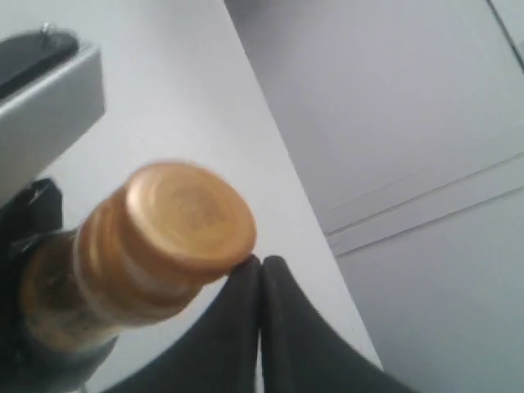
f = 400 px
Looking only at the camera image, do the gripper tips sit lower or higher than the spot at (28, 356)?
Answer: higher
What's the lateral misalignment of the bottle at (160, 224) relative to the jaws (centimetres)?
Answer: 2.5 centimetres left
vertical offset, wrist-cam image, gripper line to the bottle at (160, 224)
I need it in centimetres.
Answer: 2.5 centimetres up
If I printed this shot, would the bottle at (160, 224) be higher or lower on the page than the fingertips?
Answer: higher
